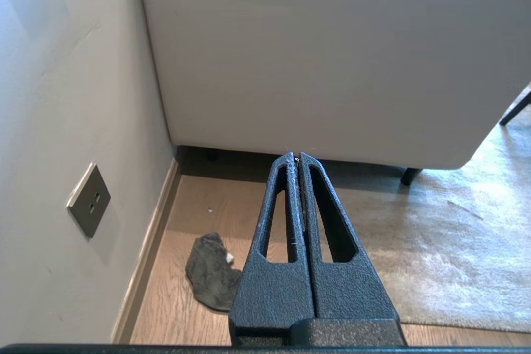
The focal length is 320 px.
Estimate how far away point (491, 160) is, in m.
1.188
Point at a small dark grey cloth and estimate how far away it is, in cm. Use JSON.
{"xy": [215, 279], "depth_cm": 75.7}
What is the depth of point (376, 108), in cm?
76.9
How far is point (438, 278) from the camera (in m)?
0.851
